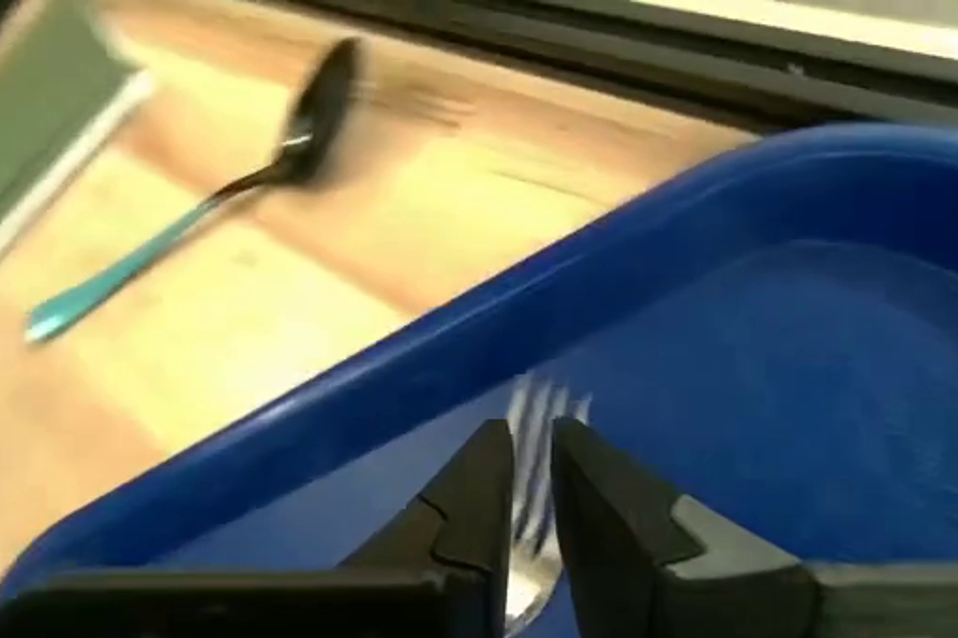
If this picture were rotated 180 degrees, would the fork at [543, 403] end up to the right or left of the teal-handled spoon at [322, 103]?
=> left
If you nudge a selection box from the teal-handled spoon at [322, 103] to the fork at [543, 403] on this image using arrow keys, do you press right or left?
=> right
If the photo were a map with north at the top, would the fork at [543, 403] be south of the teal-handled spoon at [322, 103]?
=> yes
